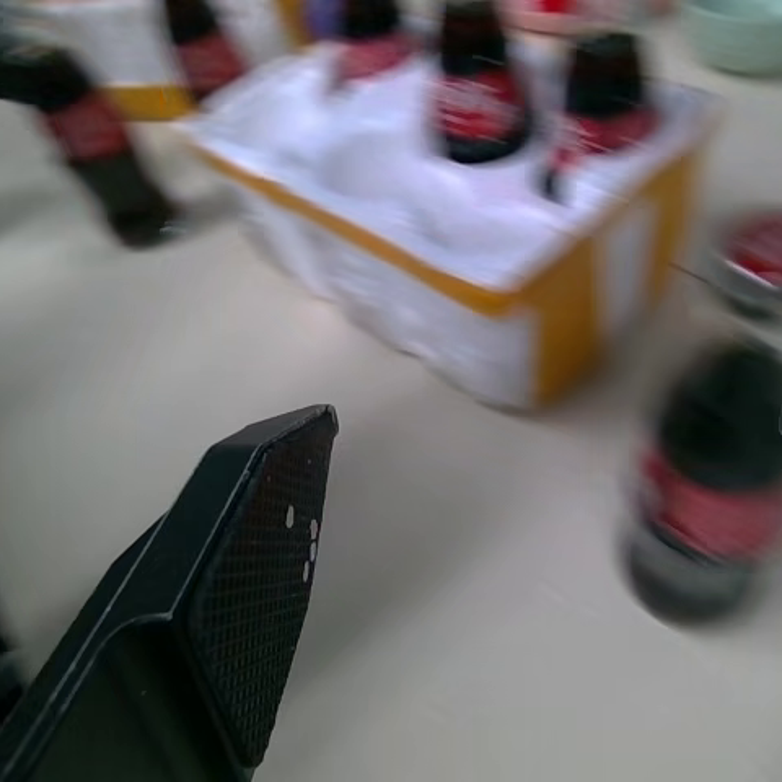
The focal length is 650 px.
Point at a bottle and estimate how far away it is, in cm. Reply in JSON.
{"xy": [481, 109], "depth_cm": 30.7}
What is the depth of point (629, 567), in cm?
27.6
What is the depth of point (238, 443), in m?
0.078
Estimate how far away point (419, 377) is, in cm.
35.7
